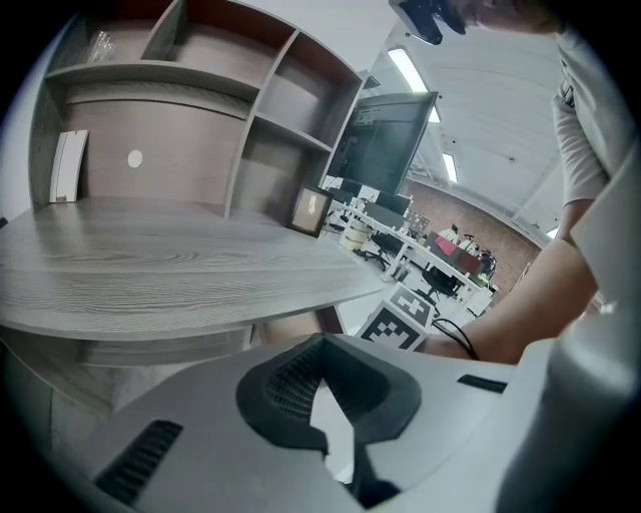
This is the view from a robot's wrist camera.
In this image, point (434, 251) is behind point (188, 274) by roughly 1561 mm.
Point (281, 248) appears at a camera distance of 331 mm.
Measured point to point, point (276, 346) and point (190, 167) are 536 mm apart.
